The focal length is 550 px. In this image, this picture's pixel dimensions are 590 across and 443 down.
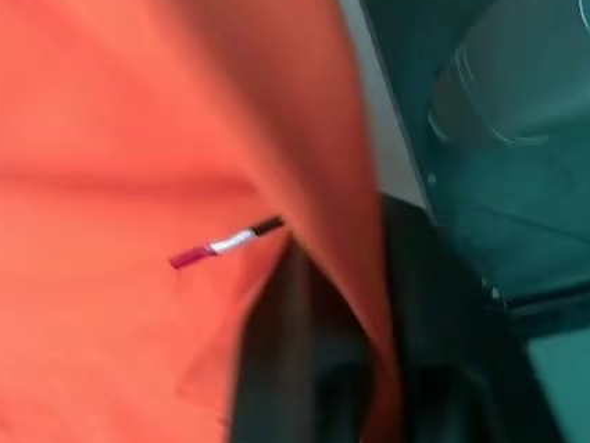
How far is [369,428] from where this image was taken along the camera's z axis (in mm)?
67

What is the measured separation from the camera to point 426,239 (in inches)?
2.75

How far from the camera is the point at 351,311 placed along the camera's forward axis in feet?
0.216

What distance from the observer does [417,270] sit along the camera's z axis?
0.218 ft

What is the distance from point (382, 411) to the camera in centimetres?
6.7

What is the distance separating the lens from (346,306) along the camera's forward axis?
0.066 meters

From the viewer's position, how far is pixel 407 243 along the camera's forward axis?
69 millimetres

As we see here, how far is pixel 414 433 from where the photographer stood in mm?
66

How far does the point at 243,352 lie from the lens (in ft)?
0.214
